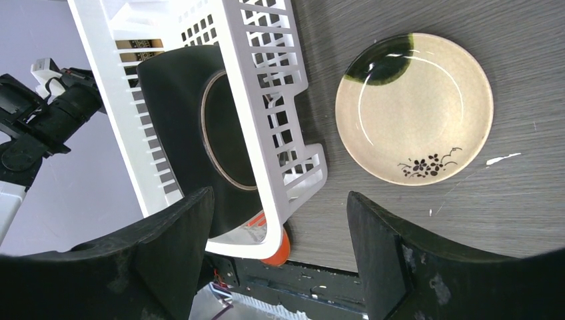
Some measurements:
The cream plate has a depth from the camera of 0.291 meters.
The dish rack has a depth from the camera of 0.444 meters.
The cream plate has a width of 0.150 meters.
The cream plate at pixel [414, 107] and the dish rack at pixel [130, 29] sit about 0.429 meters from each other.
